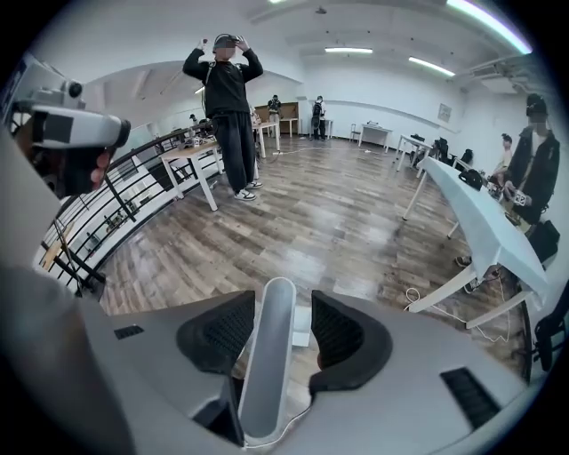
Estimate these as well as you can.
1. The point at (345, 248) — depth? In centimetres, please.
108.4cm
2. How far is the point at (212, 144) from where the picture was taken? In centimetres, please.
119.3cm
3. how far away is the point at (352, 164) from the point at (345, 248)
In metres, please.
2.200m
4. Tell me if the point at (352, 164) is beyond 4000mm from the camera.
No
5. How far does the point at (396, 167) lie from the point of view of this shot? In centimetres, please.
246.1cm
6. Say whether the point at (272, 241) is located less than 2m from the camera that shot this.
Yes
